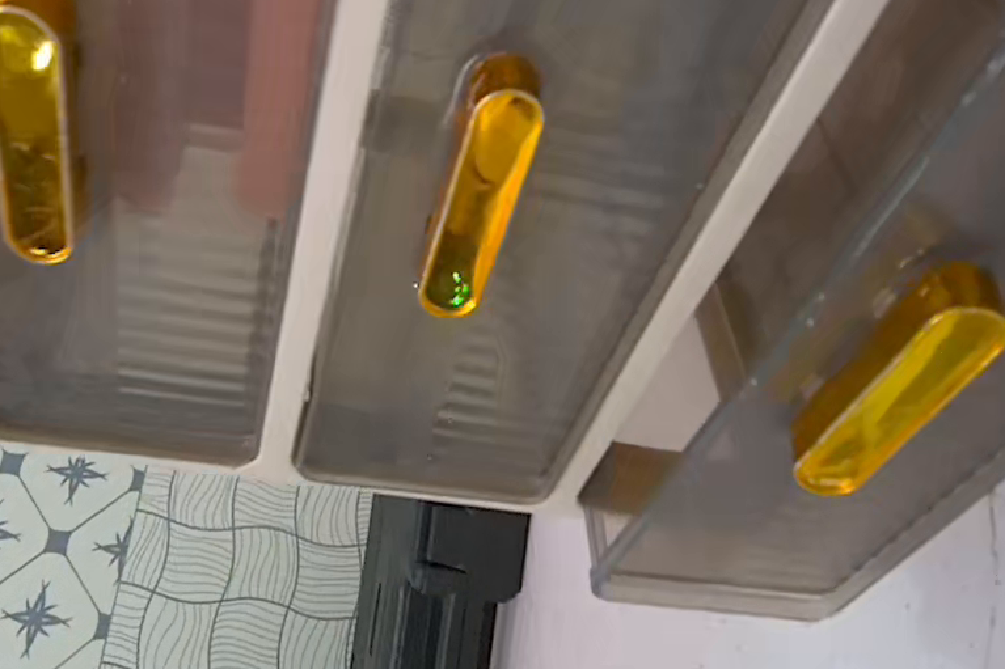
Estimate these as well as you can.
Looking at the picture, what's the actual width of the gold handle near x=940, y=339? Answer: About 1.6 cm
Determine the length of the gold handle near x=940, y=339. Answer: About 4.7 cm
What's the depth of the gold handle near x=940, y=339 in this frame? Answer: About 13.7 cm
